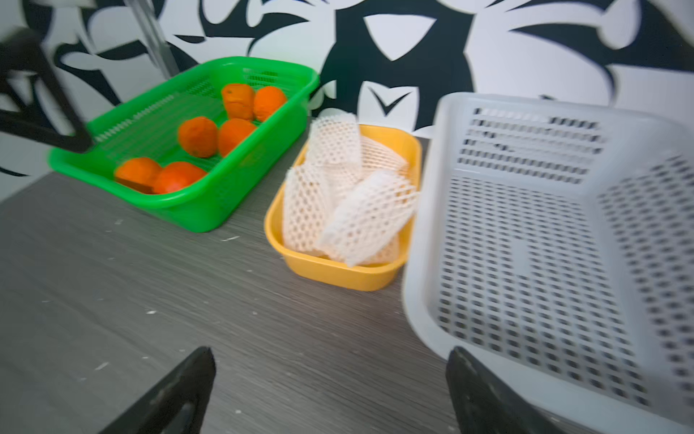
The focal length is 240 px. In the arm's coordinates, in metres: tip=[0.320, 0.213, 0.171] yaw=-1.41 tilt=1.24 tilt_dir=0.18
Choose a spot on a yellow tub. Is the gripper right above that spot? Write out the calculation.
Yellow tub: at (369, 277)
Spot straight below the gripper: (347, 420)
Error right in the image ≈ 0.026 m
Error up in the image ≈ 0.096 m
Image right, in the arm's axes = (cos(yaw), sin(yaw)) = (cos(-1.41), sin(-1.41)) = (0.160, -0.987)
Image up, in the arm's axes = (-sin(yaw), cos(yaw)) = (0.987, 0.160)
Move = error right × image right + error up × image up = 0.026 × (0.160, -0.987) + 0.096 × (0.987, 0.160) = (0.099, -0.010) m
Goal = tip + move = (0.320, 0.213) + (0.099, -0.010) = (0.419, 0.203) m
Length of the move = √(0.099² + (-0.010)²) = 0.100 m
Lined up (within 0.02 m)? 0.100 ≥ 0.02, so no
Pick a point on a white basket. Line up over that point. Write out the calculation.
White basket: at (550, 272)
Spot straight below the gripper: (347, 420)
Error right in the image ≈ 0.238 m
Error up in the image ≈ 0.126 m
Image right, in the arm's axes = (cos(yaw), sin(yaw)) = (cos(-1.41), sin(-1.41)) = (0.160, -0.987)
Image up, in the arm's axes = (-sin(yaw), cos(yaw)) = (0.987, 0.160)
Move = error right × image right + error up × image up = 0.238 × (0.160, -0.987) + 0.126 × (0.987, 0.160) = (0.162, -0.215) m
Goal = tip + move = (0.320, 0.213) + (0.162, -0.215) = (0.482, -0.002) m
Length of the move = √(0.162² + (-0.215)²) = 0.269 m
Lined up already (within 0.02 m)? 0.269 ≥ 0.02, so no
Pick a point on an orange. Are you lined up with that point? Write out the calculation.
Orange: at (196, 130)
Spot straight below the gripper: (347, 420)
Error right in the image ≈ -0.242 m
Error up in the image ≈ 0.354 m
Image right, in the arm's axes = (cos(yaw), sin(yaw)) = (cos(-1.41), sin(-1.41)) = (0.160, -0.987)
Image up, in the arm's axes = (-sin(yaw), cos(yaw)) = (0.987, 0.160)
Move = error right × image right + error up × image up = -0.242 × (0.160, -0.987) + 0.354 × (0.987, 0.160) = (0.311, 0.295) m
Goal = tip + move = (0.320, 0.213) + (0.311, 0.295) = (0.631, 0.508) m
Length of the move = √(0.311² + 0.295²) = 0.429 m
Lined up (within 0.02 m)? 0.429 ≥ 0.02, so no
